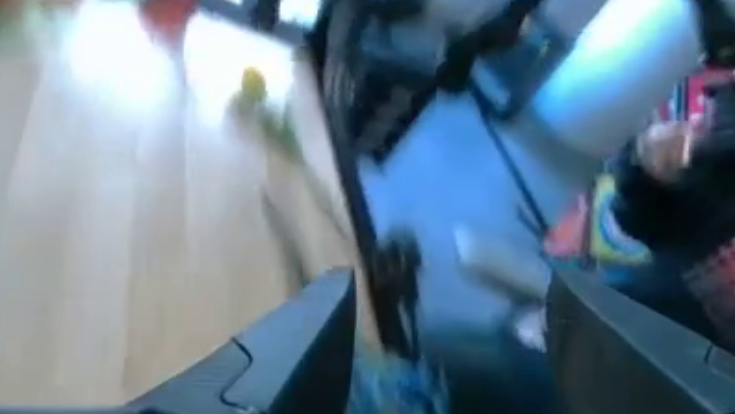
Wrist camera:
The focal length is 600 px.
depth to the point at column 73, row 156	55 cm
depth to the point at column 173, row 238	54 cm
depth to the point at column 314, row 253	62 cm
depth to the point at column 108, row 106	61 cm
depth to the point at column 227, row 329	51 cm
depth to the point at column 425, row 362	59 cm
